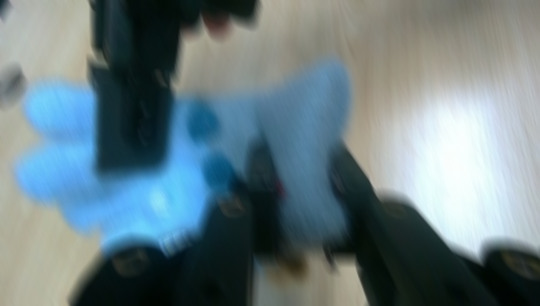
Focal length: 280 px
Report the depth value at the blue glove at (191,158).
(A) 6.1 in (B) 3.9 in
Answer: (B) 3.9 in
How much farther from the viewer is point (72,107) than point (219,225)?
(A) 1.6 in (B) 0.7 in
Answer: (A) 1.6 in
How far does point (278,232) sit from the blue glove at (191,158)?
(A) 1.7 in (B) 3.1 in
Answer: (A) 1.7 in
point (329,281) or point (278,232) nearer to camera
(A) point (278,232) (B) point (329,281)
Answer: (A) point (278,232)
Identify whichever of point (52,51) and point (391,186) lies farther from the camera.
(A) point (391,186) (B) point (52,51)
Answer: (B) point (52,51)
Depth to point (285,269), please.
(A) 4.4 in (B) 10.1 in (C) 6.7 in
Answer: (C) 6.7 in
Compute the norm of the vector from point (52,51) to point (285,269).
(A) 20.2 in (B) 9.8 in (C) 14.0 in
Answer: (C) 14.0 in
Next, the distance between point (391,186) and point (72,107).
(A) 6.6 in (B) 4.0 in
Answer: (A) 6.6 in
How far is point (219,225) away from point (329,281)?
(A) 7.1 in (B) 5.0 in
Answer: (B) 5.0 in
